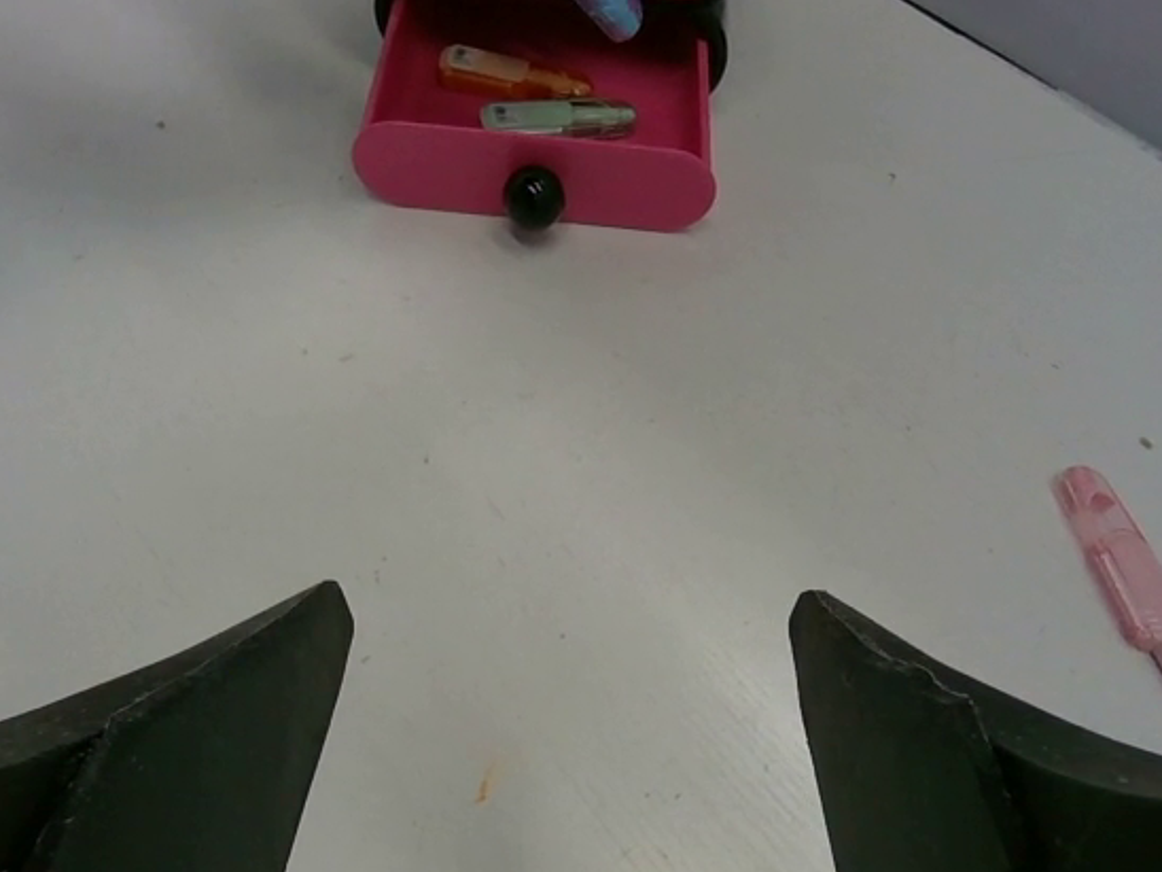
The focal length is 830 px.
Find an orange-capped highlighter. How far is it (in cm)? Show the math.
Location: (478, 71)
Opposite edges: (438, 64), (591, 91)
Apparent size = sqrt((591 - 438)^2 + (91 - 64)^2) = 155 px
True size: about 8.5 cm
Depth = focal length * true size / apparent size = 830 * 8.5 / 155 = 45.5 cm
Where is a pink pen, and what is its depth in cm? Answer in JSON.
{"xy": [1156, 622], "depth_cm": 33.1}
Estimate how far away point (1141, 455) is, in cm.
38.9
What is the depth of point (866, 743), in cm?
11.1
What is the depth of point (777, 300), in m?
0.419
